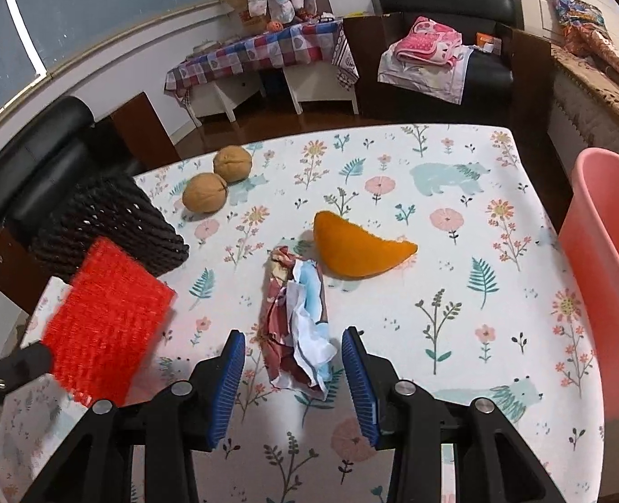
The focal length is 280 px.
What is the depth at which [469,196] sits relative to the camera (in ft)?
0.565

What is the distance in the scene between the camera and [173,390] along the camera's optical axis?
0.229 ft

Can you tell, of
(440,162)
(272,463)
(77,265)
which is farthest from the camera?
(440,162)

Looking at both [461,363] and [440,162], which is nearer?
[461,363]

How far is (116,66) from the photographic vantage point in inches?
44.15

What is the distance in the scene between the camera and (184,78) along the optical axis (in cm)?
145.5

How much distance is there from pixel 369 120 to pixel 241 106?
1056 mm

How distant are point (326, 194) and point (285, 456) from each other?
0.565 ft

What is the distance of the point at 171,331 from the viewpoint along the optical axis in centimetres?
15.8

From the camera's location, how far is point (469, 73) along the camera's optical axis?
799 mm

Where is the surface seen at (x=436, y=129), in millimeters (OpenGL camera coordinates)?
(116, 112, -218)

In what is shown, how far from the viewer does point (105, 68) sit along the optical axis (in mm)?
1062

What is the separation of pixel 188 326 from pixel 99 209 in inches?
3.55

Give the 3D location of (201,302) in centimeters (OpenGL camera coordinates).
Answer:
(-6.9, -3.3, -16.8)

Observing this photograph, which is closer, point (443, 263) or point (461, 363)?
point (461, 363)

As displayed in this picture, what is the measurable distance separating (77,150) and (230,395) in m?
1.459

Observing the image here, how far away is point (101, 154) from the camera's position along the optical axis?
917 millimetres

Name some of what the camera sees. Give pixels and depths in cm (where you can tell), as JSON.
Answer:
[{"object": "pink bin", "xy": [607, 283]}, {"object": "red net", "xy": [106, 319]}, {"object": "crumpled paper wrapper", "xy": [296, 319], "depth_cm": 12.0}, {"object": "black net", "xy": [106, 224]}, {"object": "orange peel", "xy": [355, 248], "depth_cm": 13.9}]
